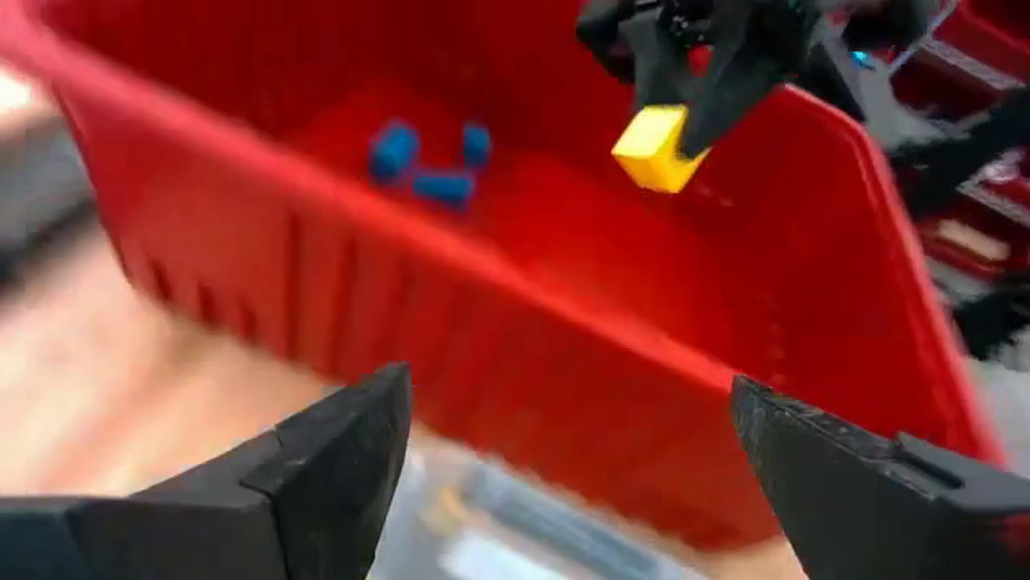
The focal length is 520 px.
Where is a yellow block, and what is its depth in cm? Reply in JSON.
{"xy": [649, 160], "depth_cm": 28.4}
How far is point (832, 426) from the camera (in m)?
0.076
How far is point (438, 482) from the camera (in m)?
0.243
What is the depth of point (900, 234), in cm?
41.9
